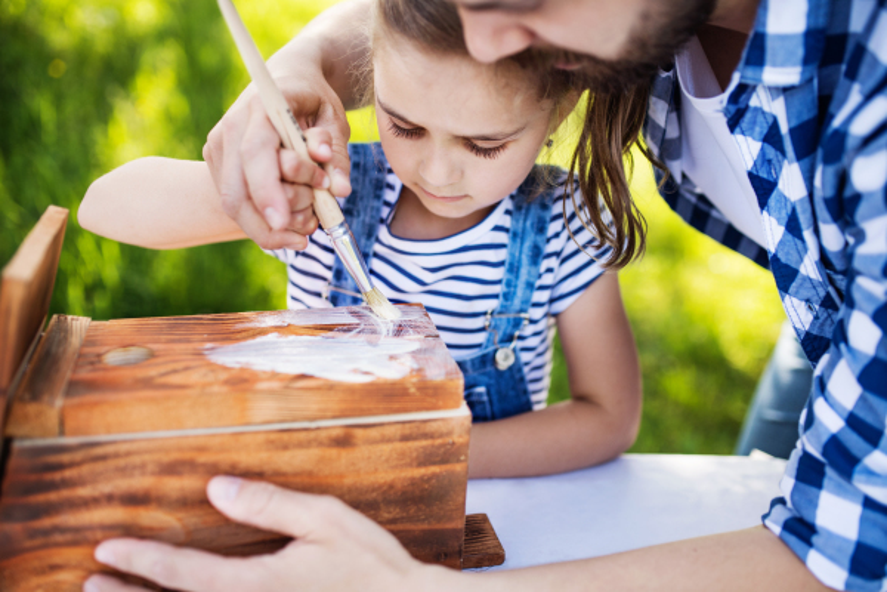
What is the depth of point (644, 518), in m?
0.791
